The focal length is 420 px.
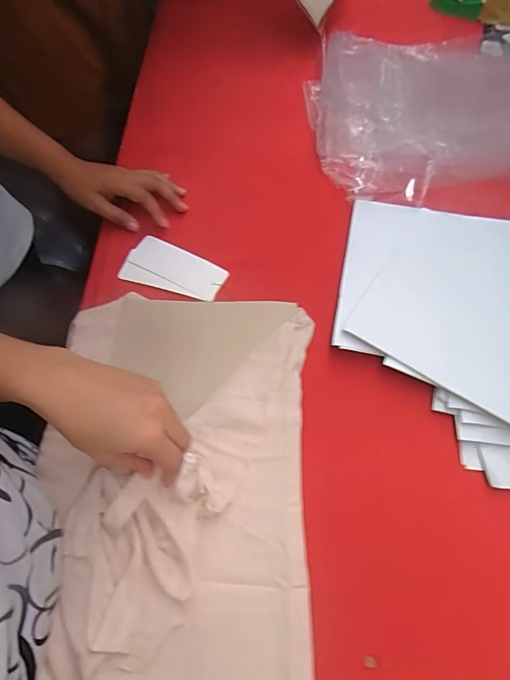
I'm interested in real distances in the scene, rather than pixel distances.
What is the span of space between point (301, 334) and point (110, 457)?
0.769 ft

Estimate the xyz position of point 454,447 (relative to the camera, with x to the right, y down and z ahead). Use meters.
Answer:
(0.198, 0.107, 0.419)

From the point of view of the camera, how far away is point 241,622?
35.1 cm

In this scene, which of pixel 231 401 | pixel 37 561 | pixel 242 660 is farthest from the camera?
pixel 231 401

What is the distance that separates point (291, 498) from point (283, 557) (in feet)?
0.161

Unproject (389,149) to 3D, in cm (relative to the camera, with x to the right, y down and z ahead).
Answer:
(18.4, -26.1, 57.8)

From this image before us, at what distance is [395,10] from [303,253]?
600mm

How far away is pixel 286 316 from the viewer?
474mm

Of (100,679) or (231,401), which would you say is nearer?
(100,679)

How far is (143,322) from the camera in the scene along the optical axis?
0.495m

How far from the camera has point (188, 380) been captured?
48.9 cm

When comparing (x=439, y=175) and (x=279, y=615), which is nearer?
(x=279, y=615)

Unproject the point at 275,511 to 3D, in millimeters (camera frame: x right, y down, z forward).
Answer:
(19, 158, 390)

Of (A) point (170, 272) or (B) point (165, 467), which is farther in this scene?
(A) point (170, 272)

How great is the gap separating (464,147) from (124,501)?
1.993ft

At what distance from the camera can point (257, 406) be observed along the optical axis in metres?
0.427

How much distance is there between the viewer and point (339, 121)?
61.4 centimetres

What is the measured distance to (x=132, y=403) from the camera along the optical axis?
314mm

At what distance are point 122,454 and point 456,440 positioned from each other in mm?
315

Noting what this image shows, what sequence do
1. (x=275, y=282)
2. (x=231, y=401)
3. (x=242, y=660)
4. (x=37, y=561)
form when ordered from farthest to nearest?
(x=275, y=282) → (x=231, y=401) → (x=242, y=660) → (x=37, y=561)

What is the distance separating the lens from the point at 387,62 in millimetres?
639

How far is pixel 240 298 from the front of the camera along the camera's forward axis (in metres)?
0.499

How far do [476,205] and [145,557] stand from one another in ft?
1.826
